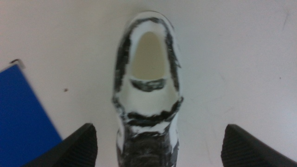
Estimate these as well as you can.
fingertip-to-sneaker @ x=148, y=93 distance: 3 cm
